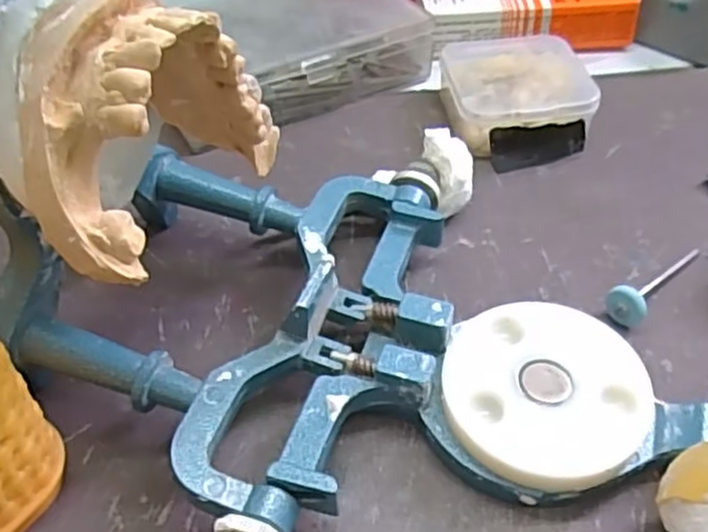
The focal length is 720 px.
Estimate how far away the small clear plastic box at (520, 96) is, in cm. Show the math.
Endpoints: (440, 93), (601, 94)
True size ≈ 6.6 cm
Apparent size = √((601 - 440)² + (94 - 93)²) = 161 px
Distance = focal length × true size / apparent size = 720 × 6.6 / 161 = 29.5 cm
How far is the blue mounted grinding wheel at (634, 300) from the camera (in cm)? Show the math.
Endpoints: (697, 248), (626, 329)
True size ≈ 3.5 cm
Apparent size = √((697 - 626)² + (329 - 248)²) = 108 px
Distance = focal length × true size / apparent size = 720 × 3.5 / 108 = 23.3 cm
